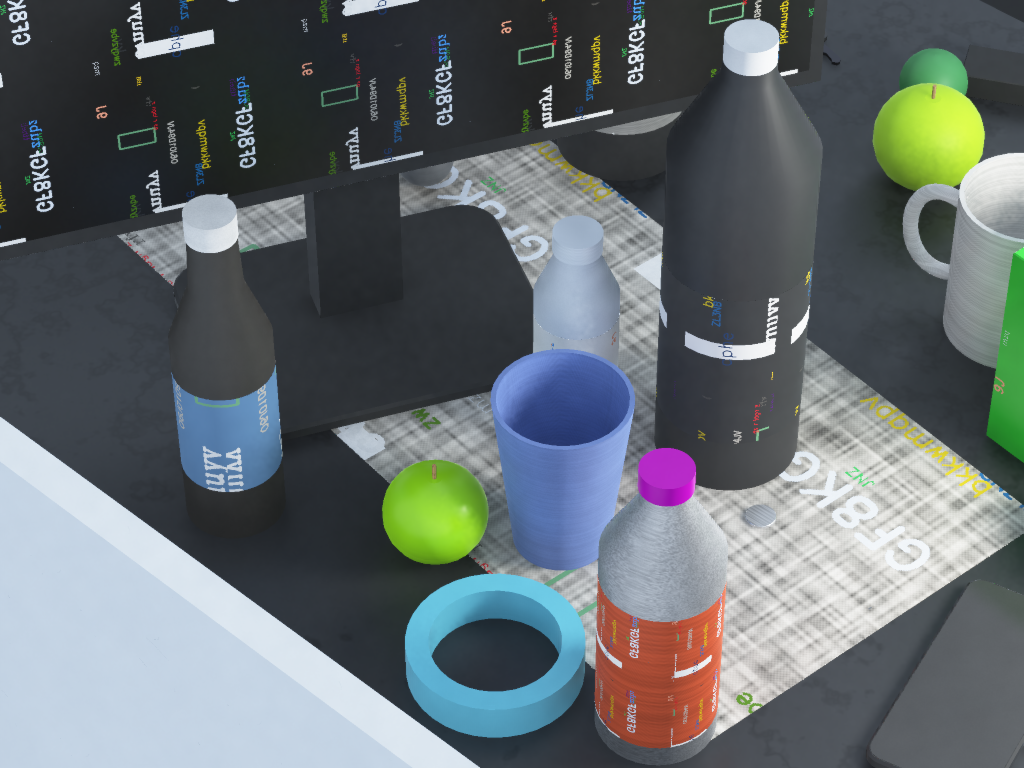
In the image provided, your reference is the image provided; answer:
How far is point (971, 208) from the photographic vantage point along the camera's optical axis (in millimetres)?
1943

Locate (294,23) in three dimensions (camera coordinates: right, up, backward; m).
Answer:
(-0.126, 0.209, -1.789)

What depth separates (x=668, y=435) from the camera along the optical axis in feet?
6.121

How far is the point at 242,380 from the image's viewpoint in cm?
175.6

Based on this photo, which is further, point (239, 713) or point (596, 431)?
point (596, 431)

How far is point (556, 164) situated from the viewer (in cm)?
209.1

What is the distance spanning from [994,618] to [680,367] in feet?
0.765

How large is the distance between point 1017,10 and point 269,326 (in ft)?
6.143

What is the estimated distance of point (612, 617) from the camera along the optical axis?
1651 mm

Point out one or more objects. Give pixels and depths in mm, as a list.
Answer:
- bottle [737,268]: 1745 mm
- cup [561,479]: 1756 mm

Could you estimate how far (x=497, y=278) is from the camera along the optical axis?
78.47 inches

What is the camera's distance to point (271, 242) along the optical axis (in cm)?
203.4

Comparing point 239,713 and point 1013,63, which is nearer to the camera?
point 239,713

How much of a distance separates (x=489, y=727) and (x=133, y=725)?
0.844 ft

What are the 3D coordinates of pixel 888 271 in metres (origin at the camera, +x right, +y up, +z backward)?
(0.245, 0.073, -2.013)

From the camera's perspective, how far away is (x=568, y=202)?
6.766 ft

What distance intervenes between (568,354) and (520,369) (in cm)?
2.9
